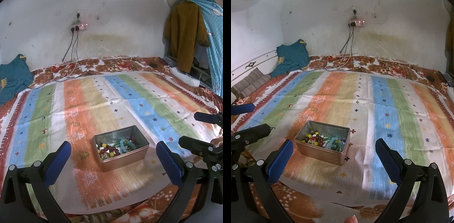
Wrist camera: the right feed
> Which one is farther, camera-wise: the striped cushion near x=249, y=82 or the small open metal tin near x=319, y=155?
Of the striped cushion near x=249, y=82 and the small open metal tin near x=319, y=155, the one with the larger depth is the striped cushion.
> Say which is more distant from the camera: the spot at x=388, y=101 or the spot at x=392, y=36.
Looking at the spot at x=388, y=101 and the spot at x=392, y=36, the one further back is the spot at x=392, y=36.
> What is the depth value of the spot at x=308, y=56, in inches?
The spot at x=308, y=56 has a depth from the camera of 42.1 inches.
